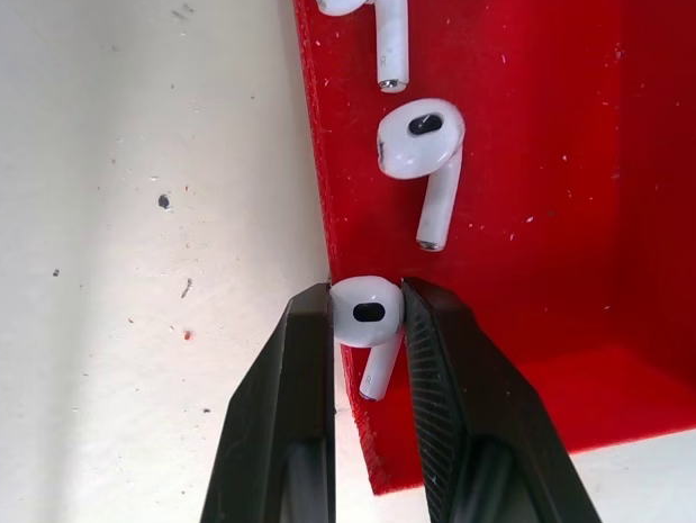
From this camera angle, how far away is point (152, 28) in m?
0.098

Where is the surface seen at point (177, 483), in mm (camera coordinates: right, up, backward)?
(-49, -64, -127)

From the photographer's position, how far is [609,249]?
121mm

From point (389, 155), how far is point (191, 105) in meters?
0.049

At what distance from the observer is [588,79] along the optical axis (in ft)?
0.364

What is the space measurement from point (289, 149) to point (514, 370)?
0.231 feet

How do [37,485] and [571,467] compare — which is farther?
[37,485]

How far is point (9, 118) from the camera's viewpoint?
98 mm

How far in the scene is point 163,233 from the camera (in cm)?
11.0

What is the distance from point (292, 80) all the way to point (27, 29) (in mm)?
58

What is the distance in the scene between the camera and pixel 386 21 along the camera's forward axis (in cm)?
9.1

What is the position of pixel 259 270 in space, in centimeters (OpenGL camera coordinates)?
(-2.3, -0.2, -11.4)

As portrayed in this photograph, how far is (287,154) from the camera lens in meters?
0.107

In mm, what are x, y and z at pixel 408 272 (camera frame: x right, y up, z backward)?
(16, -3, -115)

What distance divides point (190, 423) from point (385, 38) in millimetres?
110

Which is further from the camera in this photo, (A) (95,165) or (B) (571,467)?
(A) (95,165)

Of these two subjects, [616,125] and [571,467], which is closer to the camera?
[571,467]

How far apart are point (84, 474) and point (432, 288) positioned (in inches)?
4.32

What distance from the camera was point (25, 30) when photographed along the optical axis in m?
0.095

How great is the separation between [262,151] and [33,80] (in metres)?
0.053

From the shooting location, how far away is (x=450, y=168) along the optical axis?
101 millimetres
